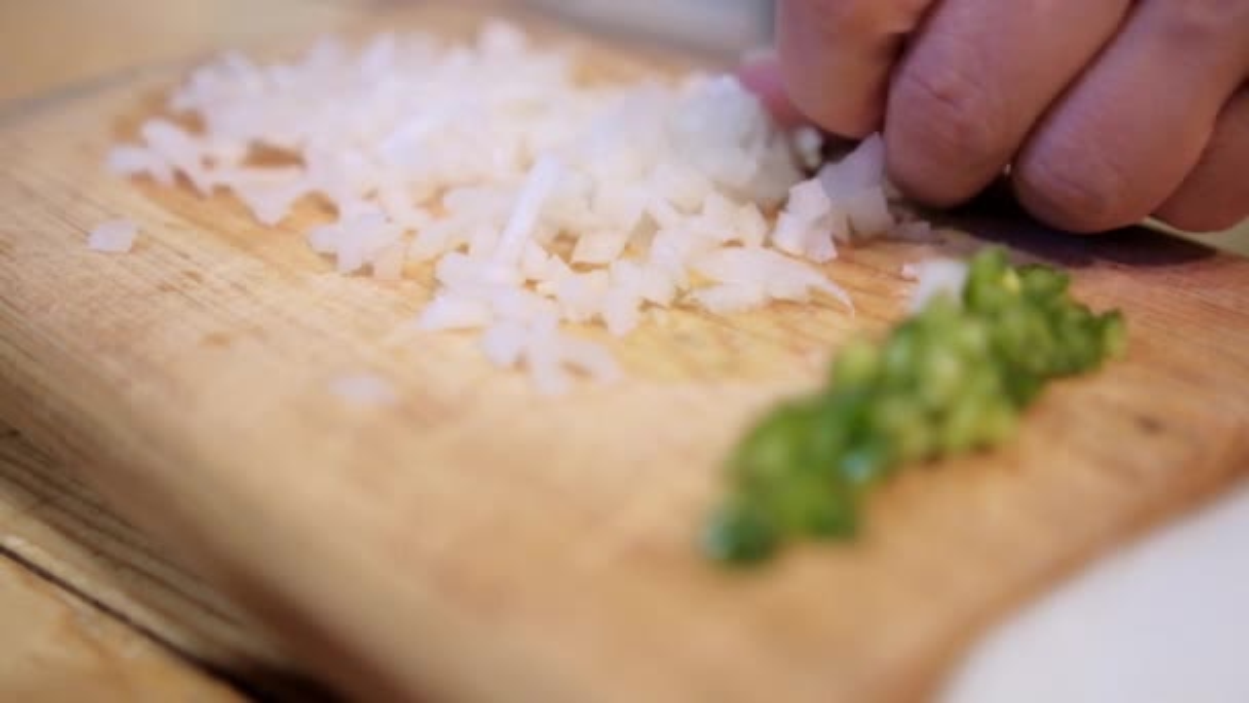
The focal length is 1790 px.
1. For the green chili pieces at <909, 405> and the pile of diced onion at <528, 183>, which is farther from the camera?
the pile of diced onion
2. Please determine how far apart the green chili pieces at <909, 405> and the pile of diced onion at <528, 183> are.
3.7 inches
